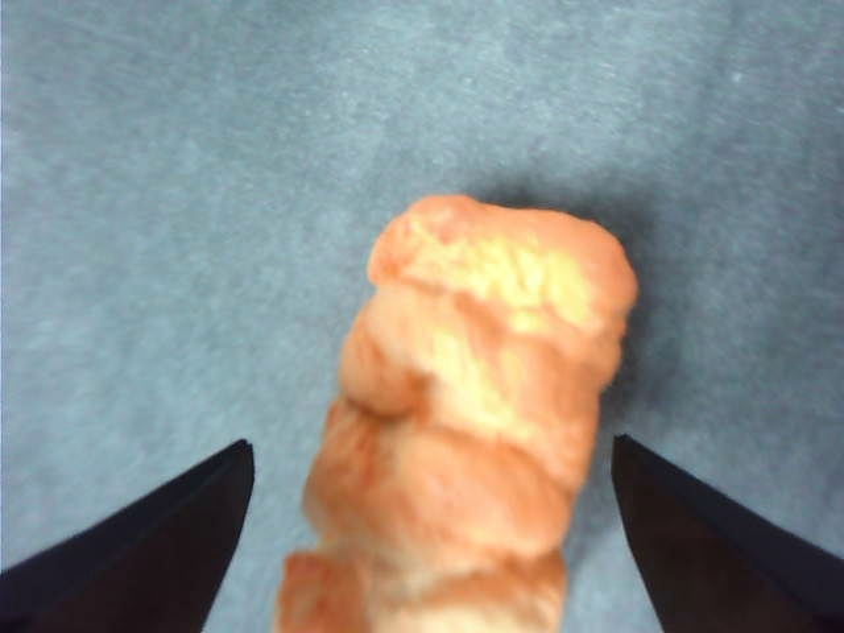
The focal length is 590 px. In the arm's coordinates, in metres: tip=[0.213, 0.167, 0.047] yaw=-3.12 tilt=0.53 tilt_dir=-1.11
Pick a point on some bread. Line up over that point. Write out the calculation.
Bread: pixel (474, 396)
Going straight down, the gripper lands at: (437, 457)
Offset right in the picture ≈ 0.009 m
Offset up in the picture ≈ 0.014 m
Picture right, in the arm's axes = (cos(yaw), sin(yaw)) = (cos(-3.12), sin(-3.12)) = (-1.000, -0.022)
Picture up, in the arm's axes = (-sin(yaw), cos(yaw)) = (0.022, -1.000)
Move = offset right * picture right + offset up * picture up = 0.009 * (-1.000, -0.022) + 0.014 * (0.022, -1.000) = (-0.009, -0.014) m
Target = tip + move = (0.213, 0.167) + (-0.009, -0.014) = (0.204, 0.153) m
Distance to move = sqrt((-0.009)^2 + (-0.014)^2) = 0.017 m
Lined up before the move (within 0.02 m)? 0.017 < 0.02, so yes
